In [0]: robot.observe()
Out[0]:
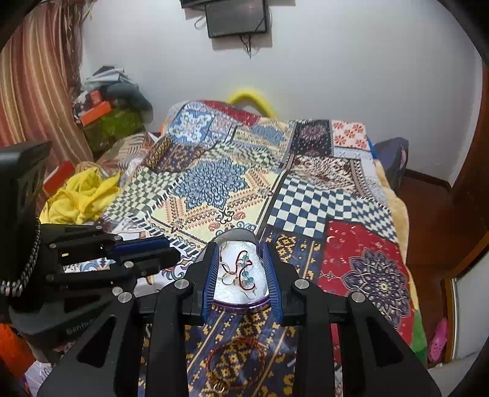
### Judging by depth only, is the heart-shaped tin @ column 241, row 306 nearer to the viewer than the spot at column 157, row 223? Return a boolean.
true

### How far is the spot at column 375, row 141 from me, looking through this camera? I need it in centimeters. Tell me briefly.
111.4 cm or so.

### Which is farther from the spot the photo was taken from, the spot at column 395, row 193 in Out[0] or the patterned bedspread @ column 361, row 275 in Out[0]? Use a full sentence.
The spot at column 395, row 193 in Out[0] is further away.

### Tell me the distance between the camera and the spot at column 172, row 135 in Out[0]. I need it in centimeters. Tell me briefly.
It's about 54.4 cm away.

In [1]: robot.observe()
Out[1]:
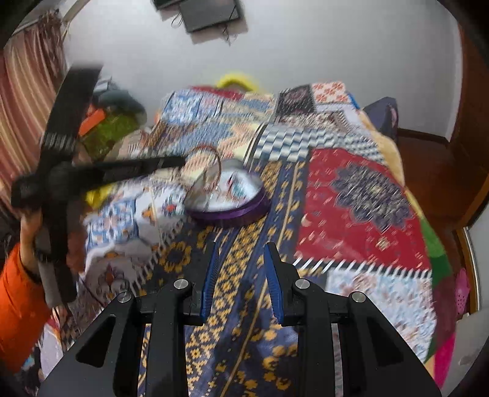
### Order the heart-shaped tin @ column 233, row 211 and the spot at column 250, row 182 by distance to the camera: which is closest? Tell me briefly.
The heart-shaped tin @ column 233, row 211.

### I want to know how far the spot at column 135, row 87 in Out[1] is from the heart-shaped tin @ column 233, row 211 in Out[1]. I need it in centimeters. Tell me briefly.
I'd say 178.4 cm.

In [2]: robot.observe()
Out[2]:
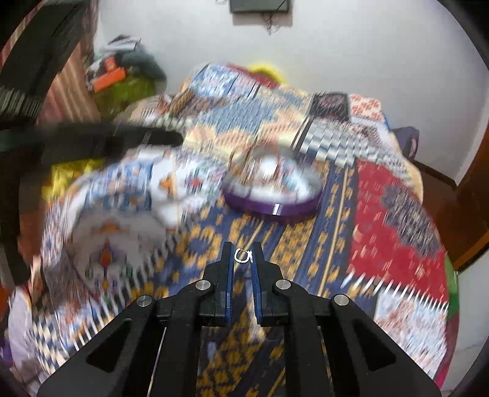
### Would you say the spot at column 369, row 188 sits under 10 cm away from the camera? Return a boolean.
false

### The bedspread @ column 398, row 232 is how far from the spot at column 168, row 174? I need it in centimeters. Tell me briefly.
Best guess: 27.9 cm.

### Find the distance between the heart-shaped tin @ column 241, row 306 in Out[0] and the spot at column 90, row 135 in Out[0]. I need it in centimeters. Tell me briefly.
It's about 185.2 cm.

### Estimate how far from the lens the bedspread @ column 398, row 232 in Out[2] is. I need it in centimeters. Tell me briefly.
Somewhere near 14.5 cm.

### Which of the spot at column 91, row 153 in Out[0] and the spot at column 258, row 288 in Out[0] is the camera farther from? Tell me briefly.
The spot at column 91, row 153 in Out[0] is further.

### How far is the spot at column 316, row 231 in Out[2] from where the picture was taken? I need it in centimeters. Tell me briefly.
I'd estimate 16.7 cm.

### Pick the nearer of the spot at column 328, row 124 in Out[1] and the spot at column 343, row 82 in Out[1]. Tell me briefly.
The spot at column 328, row 124 in Out[1] is closest.

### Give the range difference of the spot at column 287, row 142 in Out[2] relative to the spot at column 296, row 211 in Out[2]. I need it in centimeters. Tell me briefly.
It's 9.5 cm farther away.

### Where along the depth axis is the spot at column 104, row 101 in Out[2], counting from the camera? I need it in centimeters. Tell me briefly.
116.2 cm or so.

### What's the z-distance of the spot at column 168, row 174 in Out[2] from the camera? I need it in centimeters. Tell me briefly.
22.8 cm or so.

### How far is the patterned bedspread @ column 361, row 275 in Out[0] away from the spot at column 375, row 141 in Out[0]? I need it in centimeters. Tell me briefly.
Looks like 140.6 cm.

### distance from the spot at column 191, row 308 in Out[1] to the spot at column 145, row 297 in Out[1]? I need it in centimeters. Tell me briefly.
My estimate is 2.3 cm.

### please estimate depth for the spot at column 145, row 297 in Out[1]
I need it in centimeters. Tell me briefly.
That's 7.0 cm.

